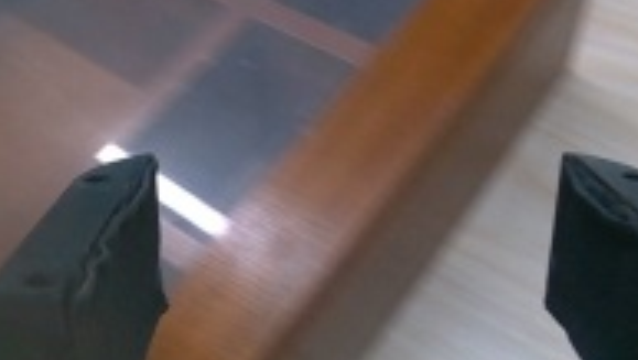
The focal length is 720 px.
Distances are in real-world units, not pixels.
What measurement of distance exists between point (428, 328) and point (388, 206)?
53 mm

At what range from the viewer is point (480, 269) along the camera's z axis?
0.20 metres

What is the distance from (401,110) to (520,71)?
1.80 inches

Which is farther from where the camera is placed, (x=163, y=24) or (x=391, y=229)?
(x=163, y=24)

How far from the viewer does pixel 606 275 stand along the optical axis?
87 mm

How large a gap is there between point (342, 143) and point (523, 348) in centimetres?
7.5

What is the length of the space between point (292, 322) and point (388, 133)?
0.156 feet

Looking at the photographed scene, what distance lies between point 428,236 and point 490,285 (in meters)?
0.03

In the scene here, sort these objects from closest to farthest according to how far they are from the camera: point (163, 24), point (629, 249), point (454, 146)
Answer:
point (629, 249), point (454, 146), point (163, 24)

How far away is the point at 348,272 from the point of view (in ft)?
0.49

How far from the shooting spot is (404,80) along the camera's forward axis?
0.17 metres

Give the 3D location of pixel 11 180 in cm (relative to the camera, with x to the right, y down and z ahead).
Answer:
(-7.7, 0.0, 17.8)

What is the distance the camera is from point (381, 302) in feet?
0.58

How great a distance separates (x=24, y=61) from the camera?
200mm

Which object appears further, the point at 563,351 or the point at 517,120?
the point at 517,120

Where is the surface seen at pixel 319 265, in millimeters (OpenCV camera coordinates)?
(0, 17, 144)

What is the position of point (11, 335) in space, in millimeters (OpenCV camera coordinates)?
(-29, 15, 67)

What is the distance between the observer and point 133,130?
181mm

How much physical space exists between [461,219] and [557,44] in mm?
58

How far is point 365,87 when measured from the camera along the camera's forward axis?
0.17 m

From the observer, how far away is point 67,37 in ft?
0.67

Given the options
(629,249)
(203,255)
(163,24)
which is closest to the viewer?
(629,249)

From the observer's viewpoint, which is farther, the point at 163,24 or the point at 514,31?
the point at 163,24
